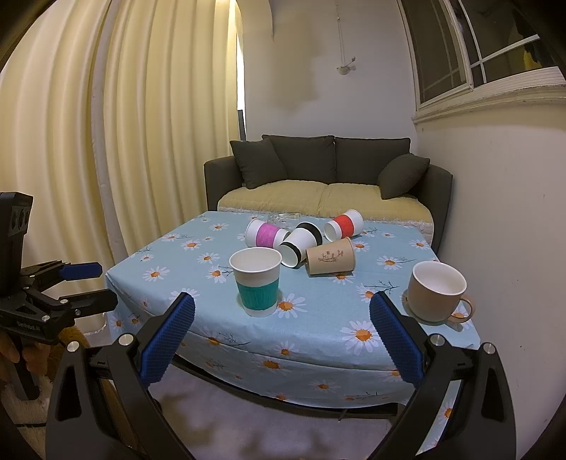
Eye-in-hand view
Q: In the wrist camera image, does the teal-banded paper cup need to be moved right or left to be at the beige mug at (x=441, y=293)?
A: Right
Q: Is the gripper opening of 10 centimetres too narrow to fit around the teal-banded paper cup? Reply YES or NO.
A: NO
